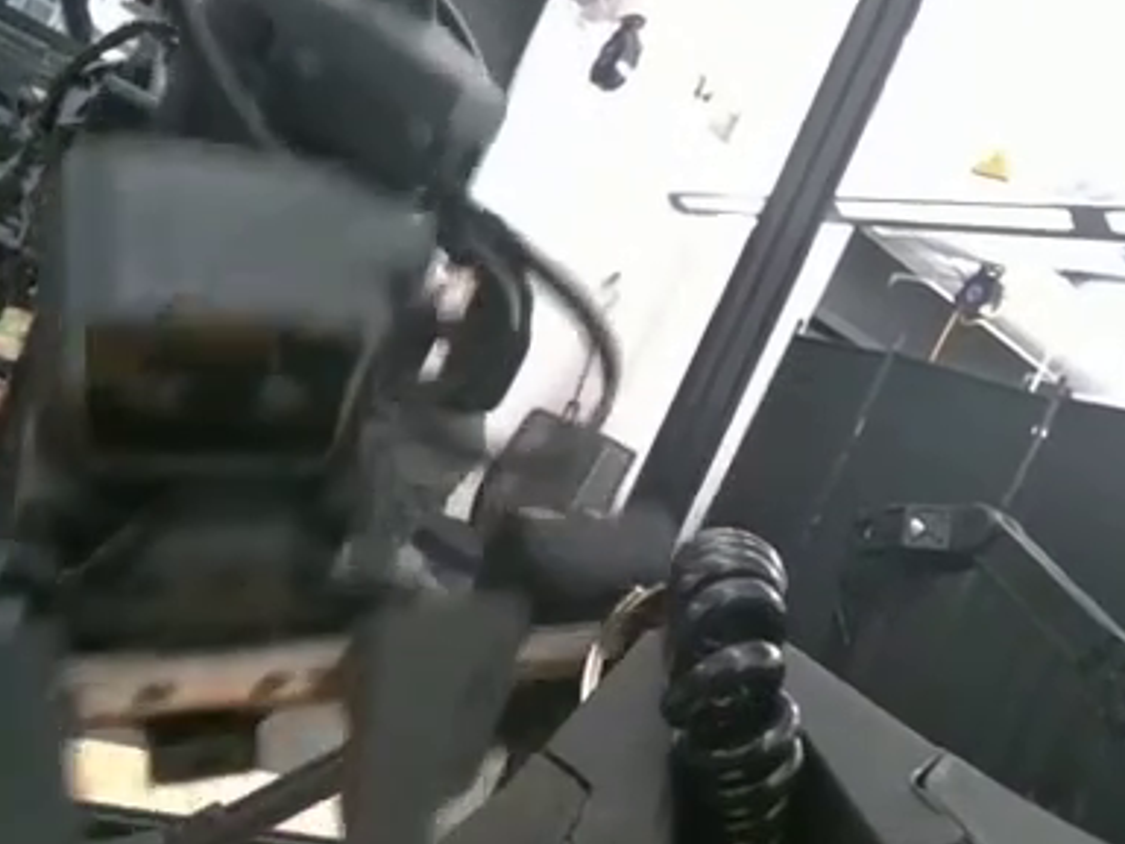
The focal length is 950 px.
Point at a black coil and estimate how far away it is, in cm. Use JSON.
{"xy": [730, 710], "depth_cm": 8.1}
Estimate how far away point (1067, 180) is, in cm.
325.7
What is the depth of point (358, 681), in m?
0.174
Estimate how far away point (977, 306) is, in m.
4.321
